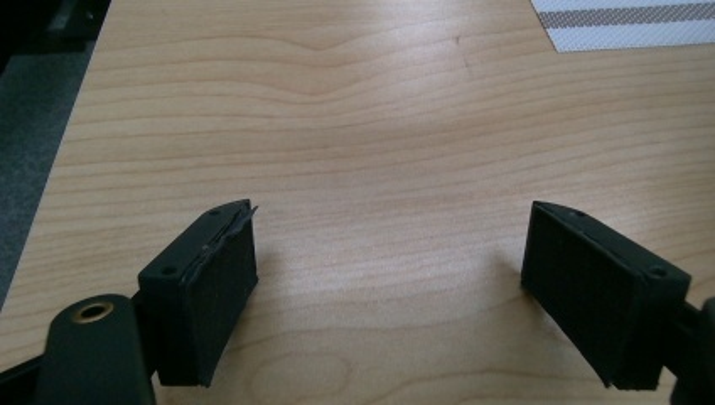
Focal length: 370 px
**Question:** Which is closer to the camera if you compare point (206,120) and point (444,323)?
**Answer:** Point (444,323).

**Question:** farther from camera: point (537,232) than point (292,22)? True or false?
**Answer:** False.

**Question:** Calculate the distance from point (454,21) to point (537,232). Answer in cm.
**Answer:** 11.2 centimetres.

